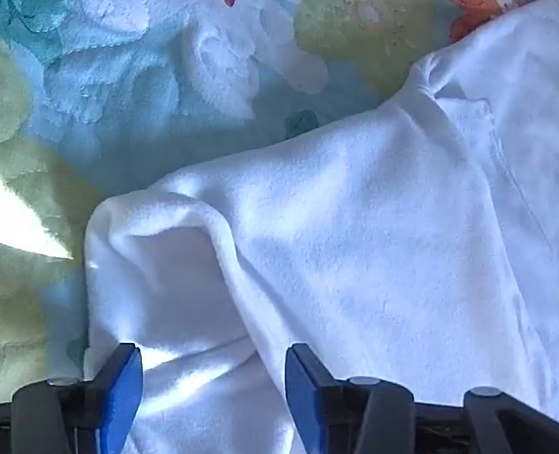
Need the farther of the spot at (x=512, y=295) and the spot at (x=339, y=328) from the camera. The spot at (x=512, y=295).
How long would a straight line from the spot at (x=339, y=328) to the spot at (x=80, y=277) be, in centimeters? 9.2 centimetres.
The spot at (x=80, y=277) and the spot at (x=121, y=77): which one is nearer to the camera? The spot at (x=80, y=277).
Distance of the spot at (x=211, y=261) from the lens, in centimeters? 18.7 centimetres.
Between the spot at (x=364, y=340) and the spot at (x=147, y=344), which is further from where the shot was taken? The spot at (x=364, y=340).
